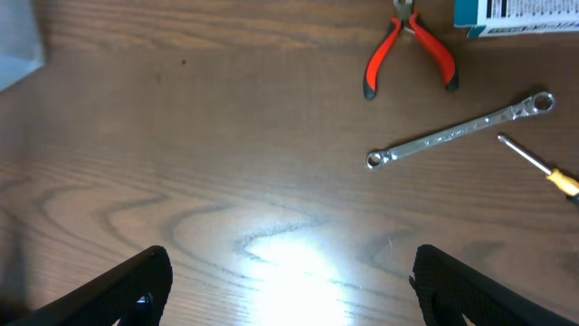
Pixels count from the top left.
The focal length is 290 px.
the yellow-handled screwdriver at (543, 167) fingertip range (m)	0.28
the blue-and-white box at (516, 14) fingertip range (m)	0.29
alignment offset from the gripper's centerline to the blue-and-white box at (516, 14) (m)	right 0.19, then up 0.08
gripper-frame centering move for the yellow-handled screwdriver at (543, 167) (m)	right 0.23, then down 0.04
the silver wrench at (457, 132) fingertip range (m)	0.25
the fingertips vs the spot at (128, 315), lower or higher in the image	higher
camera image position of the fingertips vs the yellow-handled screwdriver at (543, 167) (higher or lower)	lower
